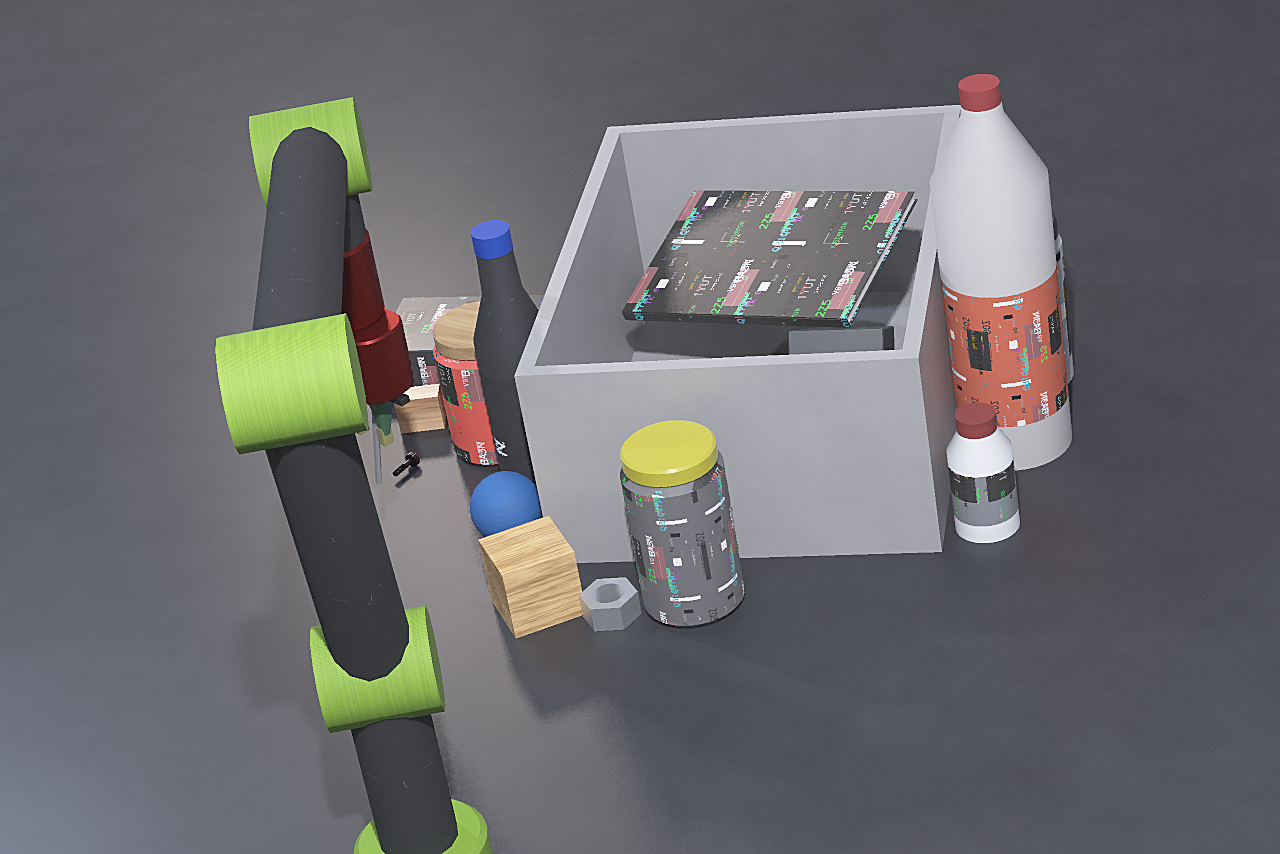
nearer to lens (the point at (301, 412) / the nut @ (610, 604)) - the point at (301, 412)
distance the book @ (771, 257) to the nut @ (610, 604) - 36 centimetres
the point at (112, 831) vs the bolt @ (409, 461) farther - the bolt @ (409, 461)
